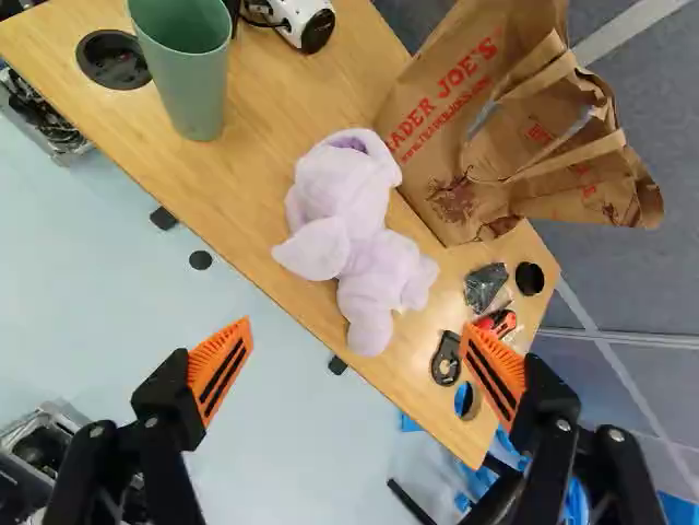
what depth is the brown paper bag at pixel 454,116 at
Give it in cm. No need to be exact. 39 cm.
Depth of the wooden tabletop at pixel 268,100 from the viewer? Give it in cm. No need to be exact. 40 cm.
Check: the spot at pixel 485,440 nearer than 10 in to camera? No.
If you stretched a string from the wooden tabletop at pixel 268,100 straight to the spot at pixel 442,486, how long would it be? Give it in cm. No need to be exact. 165 cm.
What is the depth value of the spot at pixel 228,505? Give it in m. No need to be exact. 0.87 m.
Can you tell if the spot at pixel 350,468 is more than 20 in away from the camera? Yes.
